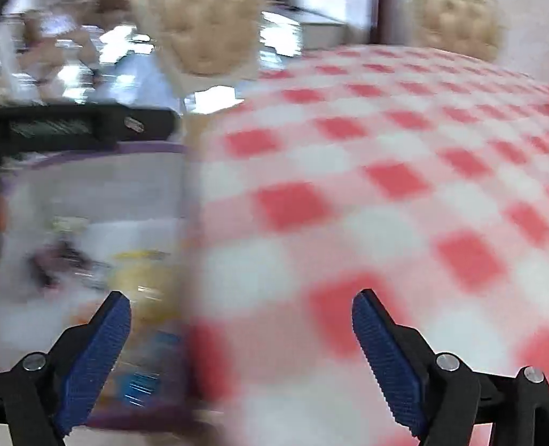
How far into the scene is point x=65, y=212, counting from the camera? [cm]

42

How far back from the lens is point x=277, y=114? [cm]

42

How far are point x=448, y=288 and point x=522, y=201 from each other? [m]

0.19

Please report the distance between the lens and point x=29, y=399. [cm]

5

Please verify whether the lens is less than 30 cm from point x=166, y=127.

yep

